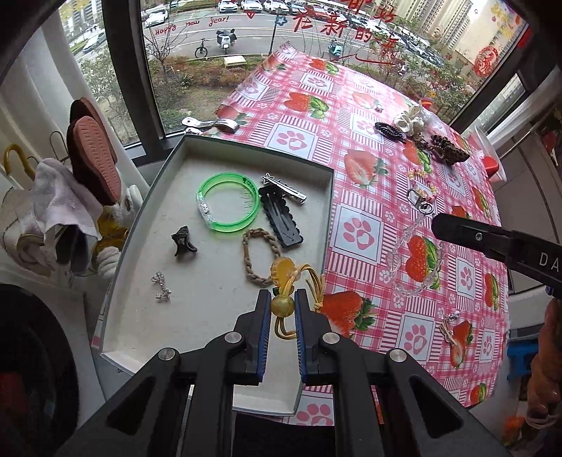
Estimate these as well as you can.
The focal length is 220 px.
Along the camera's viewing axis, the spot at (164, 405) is 44 mm out.
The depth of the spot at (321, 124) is 347 mm.
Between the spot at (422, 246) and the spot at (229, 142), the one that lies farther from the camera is the spot at (422, 246).
